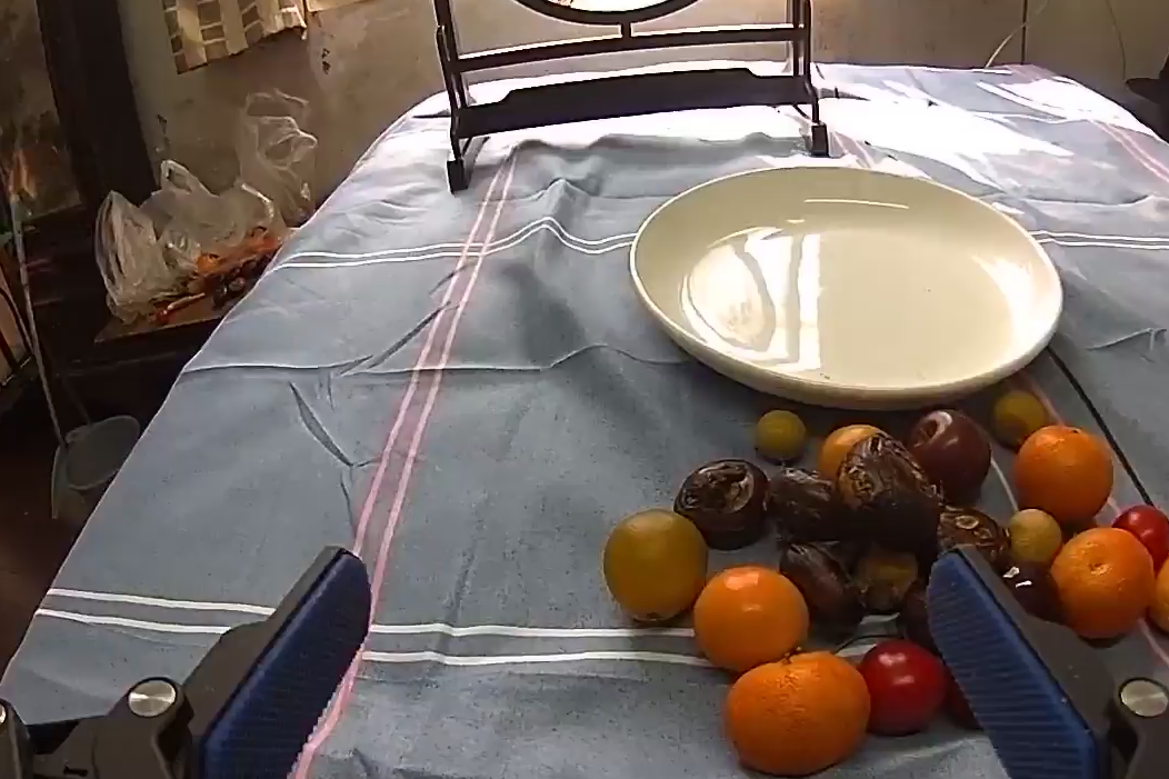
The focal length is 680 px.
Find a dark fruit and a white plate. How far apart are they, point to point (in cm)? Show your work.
Dark fruit: pixel (720, 499), depth ~ 26.4 cm
White plate: pixel (819, 283), depth ~ 41.2 cm
Offset in the image plane ~ 12.9 cm
Depth offset = 41.2 - 26.4 = 14.8 cm
Total distance = sqrt(offset in the image plane**2 + depth offset**2) = sqrt(12.9**2 + 14.8**2) = 19.6 cm
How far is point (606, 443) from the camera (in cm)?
32.2
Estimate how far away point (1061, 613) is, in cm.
20.7
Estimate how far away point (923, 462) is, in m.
0.264
